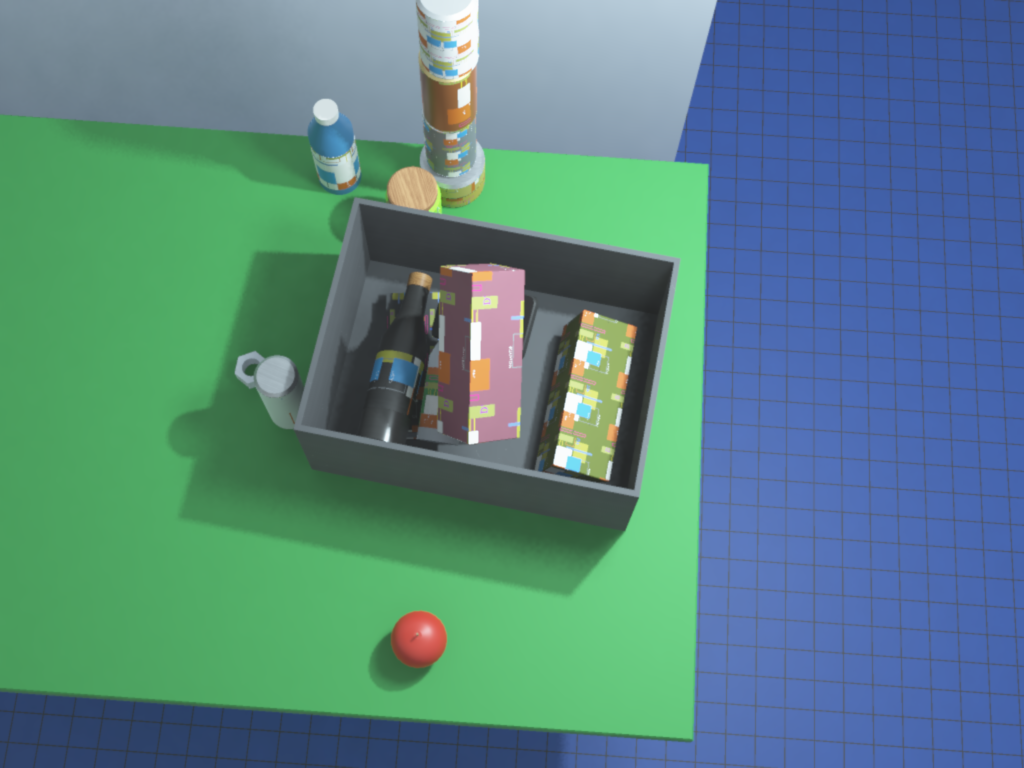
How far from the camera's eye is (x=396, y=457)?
5.220 feet

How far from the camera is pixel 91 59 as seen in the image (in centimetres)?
227.5

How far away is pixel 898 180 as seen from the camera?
259.5cm

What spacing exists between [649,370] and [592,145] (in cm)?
80.0

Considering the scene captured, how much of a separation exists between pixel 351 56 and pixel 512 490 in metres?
0.913

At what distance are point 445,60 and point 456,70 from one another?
25mm

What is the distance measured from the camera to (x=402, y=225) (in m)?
1.694

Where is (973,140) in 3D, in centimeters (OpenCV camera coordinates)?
(88.2, -46.6, 262.5)

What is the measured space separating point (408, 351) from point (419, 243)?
0.148 meters

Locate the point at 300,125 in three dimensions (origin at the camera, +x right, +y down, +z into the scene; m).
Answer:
(-0.375, -0.458, 2.434)

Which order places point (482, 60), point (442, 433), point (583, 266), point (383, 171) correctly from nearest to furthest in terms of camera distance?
point (442, 433) < point (583, 266) < point (383, 171) < point (482, 60)

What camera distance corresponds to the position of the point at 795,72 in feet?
8.755

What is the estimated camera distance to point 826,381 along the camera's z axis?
246.1 centimetres

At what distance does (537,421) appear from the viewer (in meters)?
1.747

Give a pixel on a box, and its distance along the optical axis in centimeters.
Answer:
[586,398], 167.0 centimeters

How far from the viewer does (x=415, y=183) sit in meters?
1.732

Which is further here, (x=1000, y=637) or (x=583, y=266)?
(x=1000, y=637)

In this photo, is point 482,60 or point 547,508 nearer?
point 547,508
